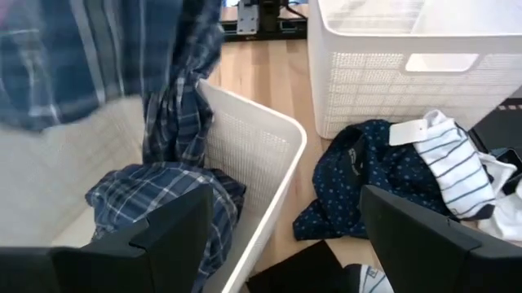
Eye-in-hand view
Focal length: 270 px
the navy dotted garment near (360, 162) forward distance from tips along the tool axis (cm) = 29
sideways offset of the white sock near (449, 154) from fingertips (cm) = right: 26
forward distance from fingertips along the tool axis to the white sock near (449, 154) (cm) = 26
the navy dotted garment side-to-side offset relative to the gripper (cm) = right: 14
